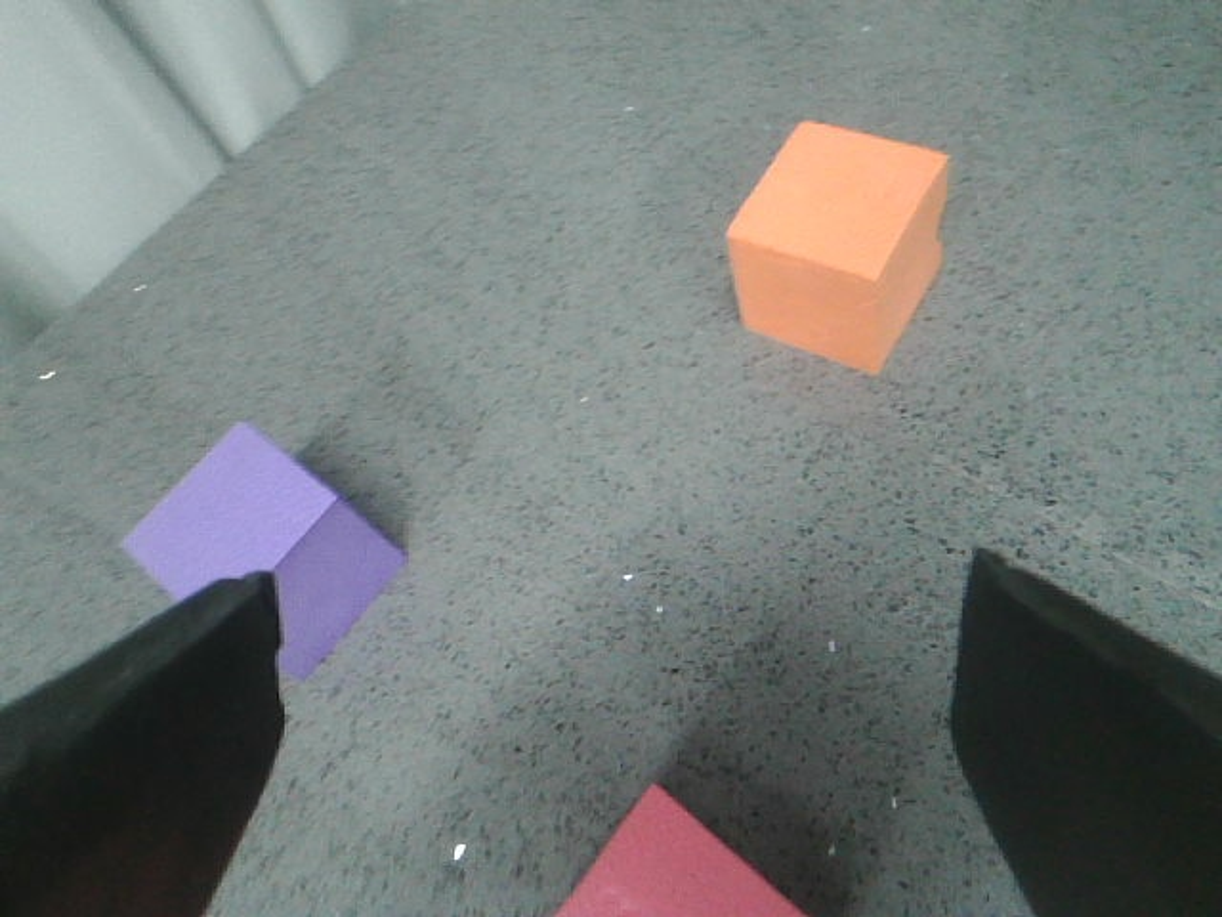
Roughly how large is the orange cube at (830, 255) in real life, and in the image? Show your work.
Actual size ≈ 8.3 cm
Endpoints: (798, 345), (874, 136)
Size in pixels = √((874 − 798)² + (345 − 136)²) = 222 px
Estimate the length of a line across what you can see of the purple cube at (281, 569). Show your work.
Actual size ≈ 8.4 cm
Endpoints: (180, 483), (350, 628)
Size in pixels = √((350 − 180)² + (628 − 483)²) = 223 px
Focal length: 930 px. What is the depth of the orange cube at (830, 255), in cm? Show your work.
Distance from the camera = focal length × actual size / size in pixels = 930 × 8.3 / 222 = 34.8 cm
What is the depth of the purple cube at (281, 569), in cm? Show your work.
Distance from the camera = focal length × actual size / size in pixels = 930 × 8.4 / 223 = 35.0 cm
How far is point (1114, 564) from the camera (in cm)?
31.4
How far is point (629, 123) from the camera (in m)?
0.470
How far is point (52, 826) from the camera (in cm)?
6.1
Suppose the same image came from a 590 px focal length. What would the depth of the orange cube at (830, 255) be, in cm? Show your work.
Distance from the camera = focal length × actual size / size in pixels = 590 × 8.3 / 222 = 22.1 cm
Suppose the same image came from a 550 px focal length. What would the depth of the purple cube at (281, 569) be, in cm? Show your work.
Distance from the camera = focal length × actual size / size in pixels = 550 × 8.4 / 223 = 20.7 cm
